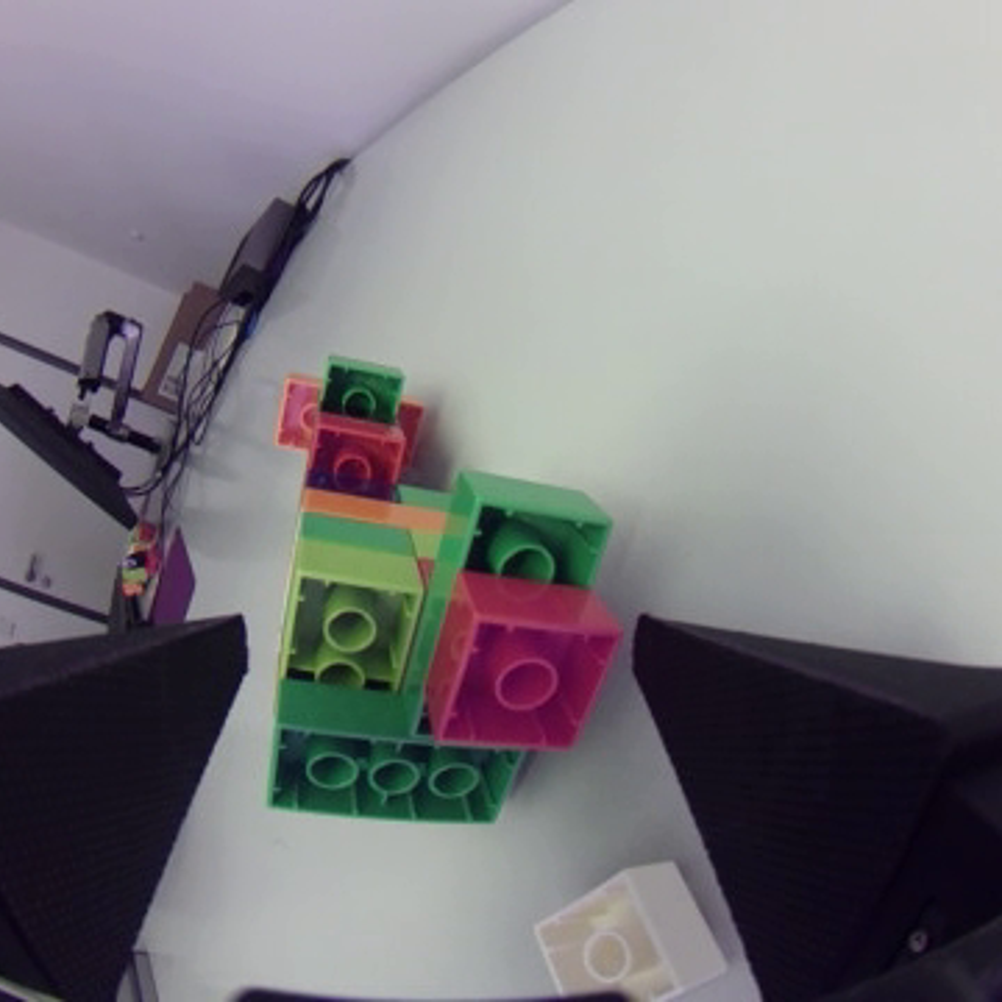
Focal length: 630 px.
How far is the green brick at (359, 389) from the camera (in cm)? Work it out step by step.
True size ≈ 3.1 cm
Edges: (323, 382), (399, 397)
Size in pixels = √((399 - 323)² + (397 - 382)²) = 77 px
Distance from the camera = focal length × true size / size in pixels = 630 × 3.1 / 77 = 25.4 cm
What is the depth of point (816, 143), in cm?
15.3
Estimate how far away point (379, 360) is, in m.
0.385
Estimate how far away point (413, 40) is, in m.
0.493
